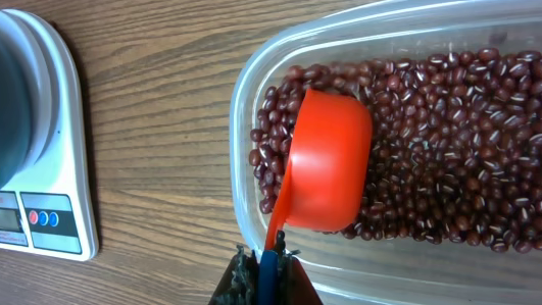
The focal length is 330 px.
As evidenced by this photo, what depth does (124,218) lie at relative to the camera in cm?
28.4

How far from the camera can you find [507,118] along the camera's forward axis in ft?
0.47

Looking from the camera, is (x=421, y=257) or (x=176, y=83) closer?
(x=421, y=257)

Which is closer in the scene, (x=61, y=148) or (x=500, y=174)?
(x=500, y=174)

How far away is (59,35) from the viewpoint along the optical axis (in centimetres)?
29.7

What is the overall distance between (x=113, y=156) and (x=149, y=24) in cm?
11.3

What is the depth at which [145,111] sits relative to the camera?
26.5 cm

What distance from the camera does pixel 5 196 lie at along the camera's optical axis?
1.026 feet

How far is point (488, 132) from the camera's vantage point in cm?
15.1

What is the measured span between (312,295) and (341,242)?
0.488 ft

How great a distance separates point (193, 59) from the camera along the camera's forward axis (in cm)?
24.3

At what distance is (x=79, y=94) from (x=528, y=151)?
1.019ft

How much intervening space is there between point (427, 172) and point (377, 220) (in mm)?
35

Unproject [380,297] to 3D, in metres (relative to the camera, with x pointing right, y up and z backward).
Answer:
(0.068, -0.090, -0.203)

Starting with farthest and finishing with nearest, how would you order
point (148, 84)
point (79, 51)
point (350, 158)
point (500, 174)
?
point (79, 51) → point (148, 84) → point (500, 174) → point (350, 158)

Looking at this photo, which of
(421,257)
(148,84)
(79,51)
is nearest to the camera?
(421,257)

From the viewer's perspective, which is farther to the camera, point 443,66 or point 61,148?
point 61,148

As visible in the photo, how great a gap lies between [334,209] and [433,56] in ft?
0.28

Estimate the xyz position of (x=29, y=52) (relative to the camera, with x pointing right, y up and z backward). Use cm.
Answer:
(-18.6, 7.7, -25.6)

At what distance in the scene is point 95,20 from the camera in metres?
0.28

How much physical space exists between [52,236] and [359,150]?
293mm

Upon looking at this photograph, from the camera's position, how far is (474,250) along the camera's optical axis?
18.1 centimetres

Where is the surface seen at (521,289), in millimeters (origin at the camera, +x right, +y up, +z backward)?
(134, -73, -173)
